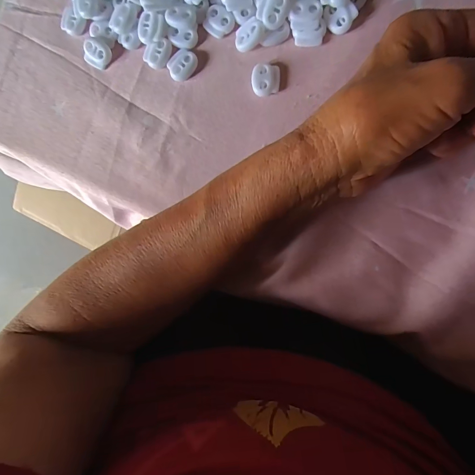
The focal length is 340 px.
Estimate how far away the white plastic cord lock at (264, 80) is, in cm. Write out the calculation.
Endpoints: (265, 63), (265, 96)
Real size ~ 2.3 cm
Size in pixels = 96 - 63 = 33 px
Depth = focal length * real size / size in pixels = 340 * 2.3 / 33 = 23.7 cm
